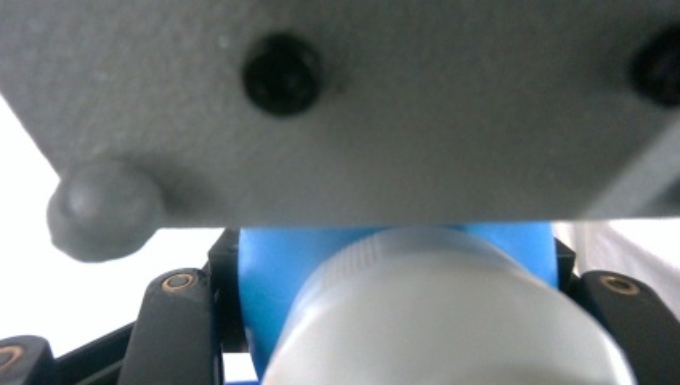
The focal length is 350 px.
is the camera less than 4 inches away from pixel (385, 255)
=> Yes
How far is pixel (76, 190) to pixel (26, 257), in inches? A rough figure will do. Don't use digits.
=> Fourteen inches
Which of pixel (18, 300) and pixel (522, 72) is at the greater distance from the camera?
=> Pixel (18, 300)
